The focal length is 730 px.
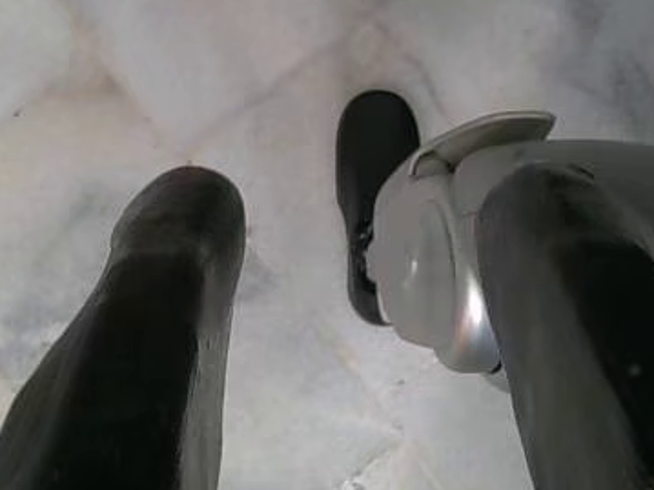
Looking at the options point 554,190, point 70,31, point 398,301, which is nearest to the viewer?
point 554,190

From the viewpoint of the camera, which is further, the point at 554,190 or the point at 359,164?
the point at 359,164

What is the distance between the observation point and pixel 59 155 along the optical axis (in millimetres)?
610

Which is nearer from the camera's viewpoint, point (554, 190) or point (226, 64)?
point (554, 190)

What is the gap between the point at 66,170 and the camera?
2.009ft

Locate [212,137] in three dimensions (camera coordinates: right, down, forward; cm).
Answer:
(-9.7, -9.1, 61.0)

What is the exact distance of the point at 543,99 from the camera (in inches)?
24.16

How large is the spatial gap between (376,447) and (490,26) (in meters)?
0.378

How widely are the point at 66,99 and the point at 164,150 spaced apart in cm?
9.3

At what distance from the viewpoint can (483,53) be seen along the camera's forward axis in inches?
23.79

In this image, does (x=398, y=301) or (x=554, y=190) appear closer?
(x=554, y=190)

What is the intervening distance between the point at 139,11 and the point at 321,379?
1.153 ft

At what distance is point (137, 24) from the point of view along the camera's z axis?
0.590m

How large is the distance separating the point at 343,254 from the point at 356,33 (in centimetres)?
18.7

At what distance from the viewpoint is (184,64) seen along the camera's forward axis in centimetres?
59.7

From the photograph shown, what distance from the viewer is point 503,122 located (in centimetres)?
30.8

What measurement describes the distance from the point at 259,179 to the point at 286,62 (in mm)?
101

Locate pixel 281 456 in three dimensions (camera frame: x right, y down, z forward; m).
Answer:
(-0.041, 0.186, 0.667)

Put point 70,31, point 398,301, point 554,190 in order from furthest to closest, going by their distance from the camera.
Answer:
point 70,31
point 398,301
point 554,190

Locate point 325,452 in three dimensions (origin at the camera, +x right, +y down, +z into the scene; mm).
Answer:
(-2, 183, 668)

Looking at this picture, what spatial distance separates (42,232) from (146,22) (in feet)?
0.657

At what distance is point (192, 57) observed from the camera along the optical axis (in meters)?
0.596

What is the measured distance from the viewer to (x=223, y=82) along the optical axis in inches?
23.68
